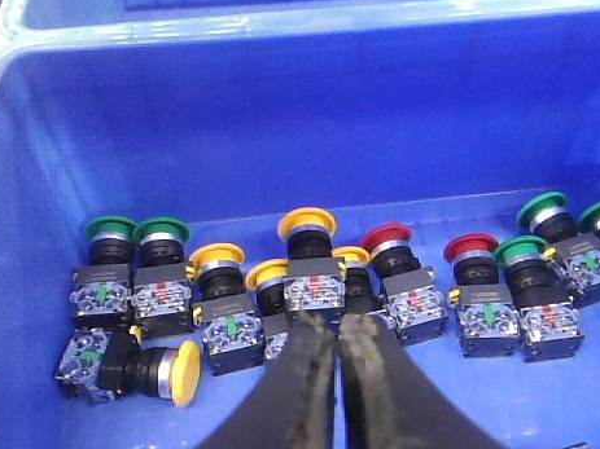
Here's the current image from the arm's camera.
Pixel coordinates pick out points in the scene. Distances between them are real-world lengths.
Prompt: How far would I have to move to get from the spot at (x=555, y=448) to the spot at (x=328, y=146) in a straight line? Answer in a sentence.
Response: My estimate is 230 millimetres.

Prompt: What's the distance between the spot at (x=436, y=339) and the spot at (x=515, y=9)? Answer in a sentence.
Response: I get 210 millimetres.

Prompt: What's the camera depth reading for the spot at (x=582, y=95)? Answer in a sentence.
Response: Its depth is about 425 millimetres.

